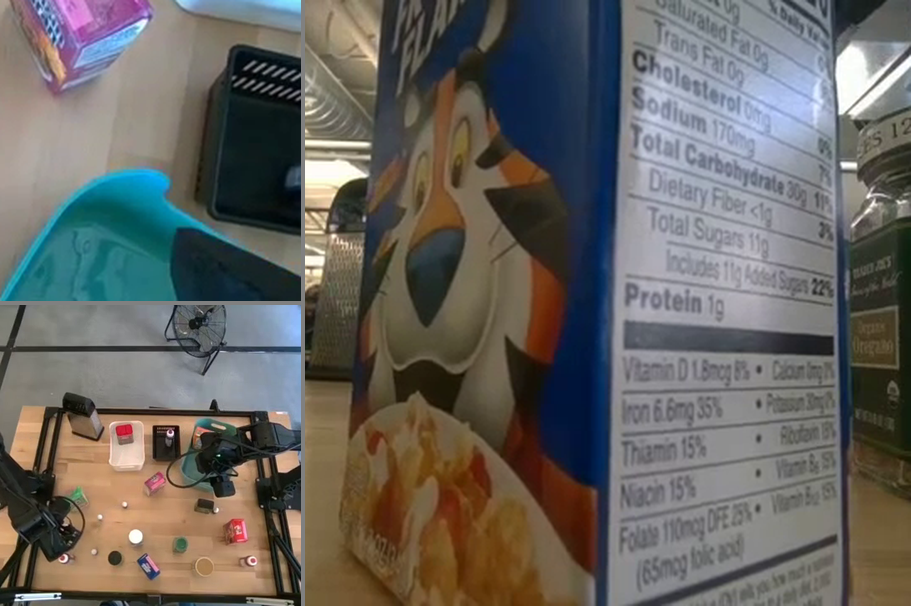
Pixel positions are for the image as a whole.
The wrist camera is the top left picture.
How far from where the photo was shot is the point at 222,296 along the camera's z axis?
3.65 inches

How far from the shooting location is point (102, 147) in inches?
14.96

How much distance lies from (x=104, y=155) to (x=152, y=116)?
0.046 metres

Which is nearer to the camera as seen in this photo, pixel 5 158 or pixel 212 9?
pixel 5 158

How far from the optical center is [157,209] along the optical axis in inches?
12.43

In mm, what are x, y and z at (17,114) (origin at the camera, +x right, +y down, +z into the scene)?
(-91, -25, 360)

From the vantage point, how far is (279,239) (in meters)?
0.421

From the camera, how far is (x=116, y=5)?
260 mm

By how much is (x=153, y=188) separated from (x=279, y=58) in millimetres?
143

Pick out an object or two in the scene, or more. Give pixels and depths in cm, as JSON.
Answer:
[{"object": "pink box", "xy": [78, 7], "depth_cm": 25.6}]

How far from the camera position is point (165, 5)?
1.346ft

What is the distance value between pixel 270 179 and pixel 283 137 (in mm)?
33

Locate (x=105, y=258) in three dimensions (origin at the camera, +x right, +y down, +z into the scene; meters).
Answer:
(-0.031, 0.074, 0.367)

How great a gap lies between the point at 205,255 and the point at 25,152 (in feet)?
0.913

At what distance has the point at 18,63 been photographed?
0.365 meters

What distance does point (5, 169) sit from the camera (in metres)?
0.353

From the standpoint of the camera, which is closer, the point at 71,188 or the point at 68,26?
the point at 68,26
